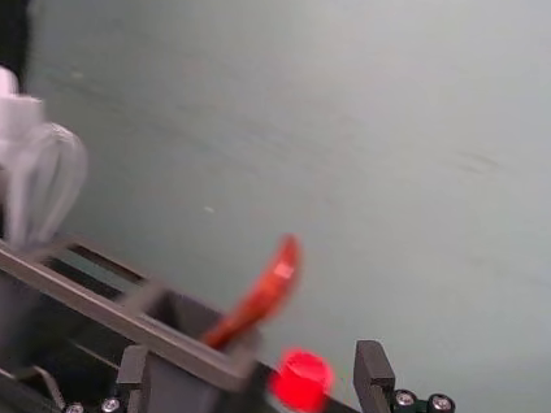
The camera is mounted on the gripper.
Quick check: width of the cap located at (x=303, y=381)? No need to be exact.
Approx. 0.03 m
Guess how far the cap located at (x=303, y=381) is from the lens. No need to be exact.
Approx. 0.29 m
